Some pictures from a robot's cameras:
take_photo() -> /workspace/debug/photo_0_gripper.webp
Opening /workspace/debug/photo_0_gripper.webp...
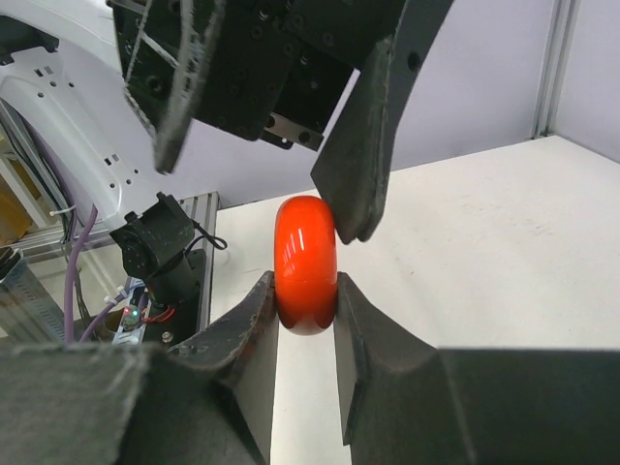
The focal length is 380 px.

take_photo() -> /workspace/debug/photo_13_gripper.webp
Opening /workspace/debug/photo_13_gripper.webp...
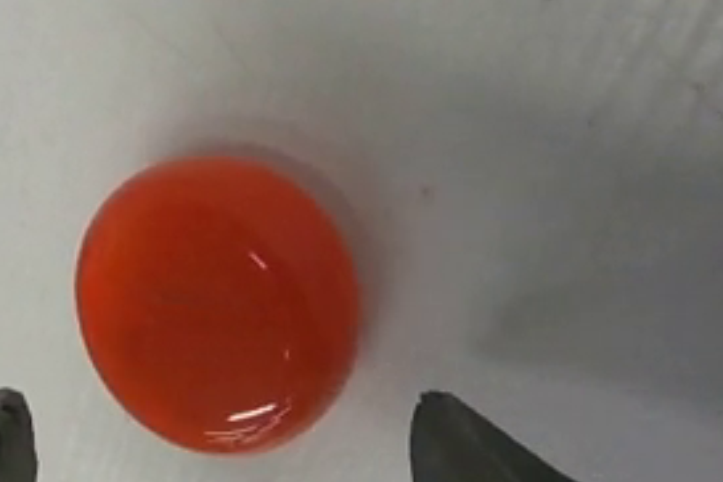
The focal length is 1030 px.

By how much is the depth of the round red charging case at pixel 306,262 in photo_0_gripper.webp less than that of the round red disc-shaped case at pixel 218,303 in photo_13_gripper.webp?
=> 1.7 in
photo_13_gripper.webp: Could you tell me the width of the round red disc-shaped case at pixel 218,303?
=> around 1.8 in
